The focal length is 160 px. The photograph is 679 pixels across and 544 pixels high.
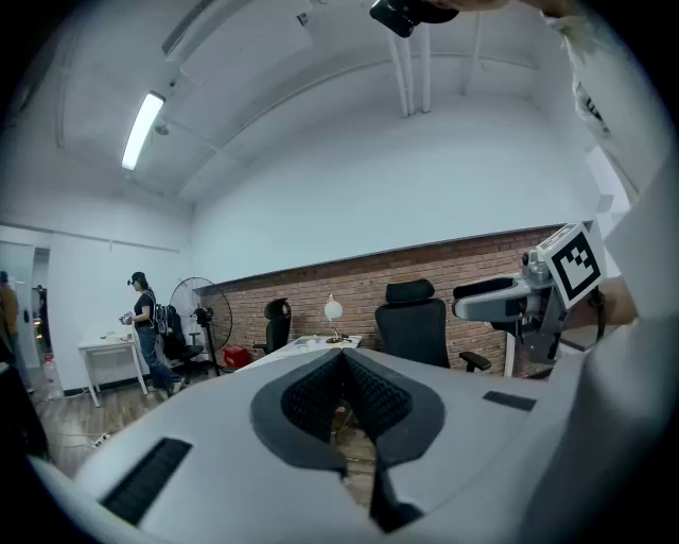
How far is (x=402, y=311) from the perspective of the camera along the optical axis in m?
1.099

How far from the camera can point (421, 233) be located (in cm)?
112.0

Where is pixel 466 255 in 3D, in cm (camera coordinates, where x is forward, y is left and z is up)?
(111.7, -101.6, 13.5)

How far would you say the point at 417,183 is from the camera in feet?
3.707

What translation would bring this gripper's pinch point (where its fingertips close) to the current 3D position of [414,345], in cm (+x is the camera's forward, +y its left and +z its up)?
(88.7, -49.1, -45.8)

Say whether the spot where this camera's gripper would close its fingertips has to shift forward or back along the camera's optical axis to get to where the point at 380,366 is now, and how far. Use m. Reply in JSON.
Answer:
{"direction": "back", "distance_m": 0.029}

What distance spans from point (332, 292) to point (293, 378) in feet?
4.677

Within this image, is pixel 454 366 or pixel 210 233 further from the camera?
pixel 210 233

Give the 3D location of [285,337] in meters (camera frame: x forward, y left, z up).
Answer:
(1.433, 0.540, -0.630)

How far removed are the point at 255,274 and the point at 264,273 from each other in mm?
147

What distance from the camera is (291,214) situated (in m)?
1.519

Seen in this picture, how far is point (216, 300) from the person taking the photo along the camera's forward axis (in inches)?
82.19

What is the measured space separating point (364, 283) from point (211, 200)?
2853 millimetres

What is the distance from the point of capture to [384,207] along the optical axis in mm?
1216

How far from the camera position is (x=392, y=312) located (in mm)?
1113

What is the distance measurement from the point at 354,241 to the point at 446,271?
0.788 meters

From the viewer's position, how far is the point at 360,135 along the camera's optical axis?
1.295m

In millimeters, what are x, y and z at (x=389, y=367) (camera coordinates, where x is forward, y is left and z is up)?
(78, -26, -52)

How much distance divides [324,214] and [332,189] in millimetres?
245

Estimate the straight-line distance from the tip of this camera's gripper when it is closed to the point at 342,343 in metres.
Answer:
1.167

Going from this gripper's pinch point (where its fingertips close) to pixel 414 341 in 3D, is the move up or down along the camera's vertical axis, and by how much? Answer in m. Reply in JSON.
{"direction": "down", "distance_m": 0.431}

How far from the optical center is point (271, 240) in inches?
62.88

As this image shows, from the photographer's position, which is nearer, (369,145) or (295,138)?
(369,145)

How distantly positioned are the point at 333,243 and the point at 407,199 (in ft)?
2.330

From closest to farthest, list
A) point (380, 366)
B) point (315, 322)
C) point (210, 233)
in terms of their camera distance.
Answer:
point (380, 366), point (315, 322), point (210, 233)

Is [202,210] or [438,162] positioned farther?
[202,210]

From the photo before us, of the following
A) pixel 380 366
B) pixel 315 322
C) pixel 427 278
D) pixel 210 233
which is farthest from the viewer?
pixel 210 233
